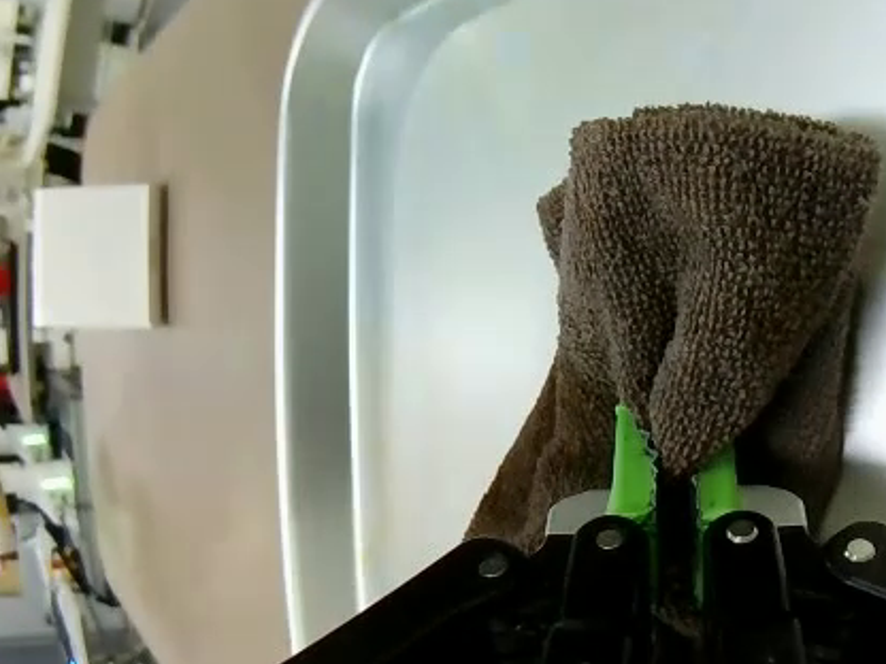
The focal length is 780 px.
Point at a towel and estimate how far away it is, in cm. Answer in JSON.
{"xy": [703, 228], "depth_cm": 11.4}
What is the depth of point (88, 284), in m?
0.502
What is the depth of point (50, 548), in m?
2.186
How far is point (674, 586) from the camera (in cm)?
11.1
